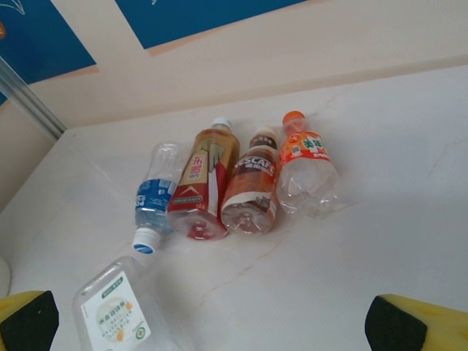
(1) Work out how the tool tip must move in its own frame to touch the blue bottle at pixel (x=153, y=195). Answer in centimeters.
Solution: In the end effector's own frame, reaching the blue bottle at pixel (x=153, y=195) takes a move of 7 centimeters left, 11 centimeters down and 28 centimeters forward.
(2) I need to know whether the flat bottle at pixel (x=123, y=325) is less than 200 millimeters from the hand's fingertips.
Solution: Nope.
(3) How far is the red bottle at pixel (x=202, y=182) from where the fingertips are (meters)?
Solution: approx 0.27 meters
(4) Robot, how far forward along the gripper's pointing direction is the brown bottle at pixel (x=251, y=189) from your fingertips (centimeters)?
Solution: I'd say 23 centimeters.
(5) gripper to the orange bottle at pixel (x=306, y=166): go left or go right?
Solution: Right for the orange bottle at pixel (x=306, y=166).
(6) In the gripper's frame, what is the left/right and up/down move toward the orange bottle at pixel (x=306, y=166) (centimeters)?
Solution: In gripper coordinates, pointing the fingers straight at the orange bottle at pixel (x=306, y=166) calls for a shift of 10 centimeters right and 5 centimeters down.
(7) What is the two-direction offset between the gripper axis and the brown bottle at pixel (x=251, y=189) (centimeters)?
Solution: To center the brown bottle at pixel (x=251, y=189) on the tool axis, the gripper moves 4 centimeters right and 7 centimeters down.
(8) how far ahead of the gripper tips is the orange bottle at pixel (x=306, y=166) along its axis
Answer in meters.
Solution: Still 0.23 meters.
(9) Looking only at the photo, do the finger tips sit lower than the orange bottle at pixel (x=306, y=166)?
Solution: Yep.
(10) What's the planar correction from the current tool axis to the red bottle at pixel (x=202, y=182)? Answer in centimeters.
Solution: The in-plane displacement from the gripper axis to the red bottle at pixel (x=202, y=182) amounts to 1 centimeter left and 8 centimeters down.
